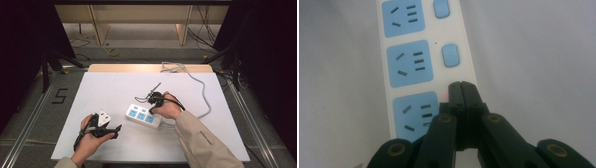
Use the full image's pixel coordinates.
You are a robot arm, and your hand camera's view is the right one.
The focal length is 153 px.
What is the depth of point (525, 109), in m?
0.14
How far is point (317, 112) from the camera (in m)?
0.15
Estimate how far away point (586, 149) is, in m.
0.13
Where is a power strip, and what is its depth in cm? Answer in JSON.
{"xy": [405, 63], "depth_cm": 11.9}
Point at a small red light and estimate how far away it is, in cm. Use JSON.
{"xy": [445, 96], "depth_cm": 11.3}
